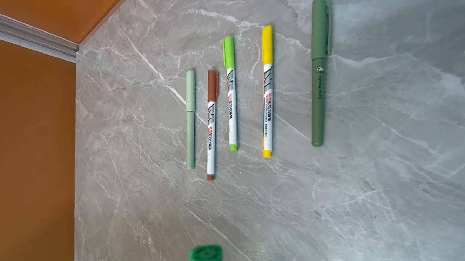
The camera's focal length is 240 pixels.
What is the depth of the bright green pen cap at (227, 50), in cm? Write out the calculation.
Actual size ≈ 4.0 cm
Opposite edges: (227, 37), (229, 68)
Apparent size = sqrt((229 - 227)^2 + (68 - 37)^2) = 31 px
Depth = focal length * actual size / apparent size = 240 * 4.0 / 31 = 31.0 cm
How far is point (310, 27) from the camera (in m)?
0.25
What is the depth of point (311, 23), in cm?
25.1
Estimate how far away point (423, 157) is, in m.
0.18
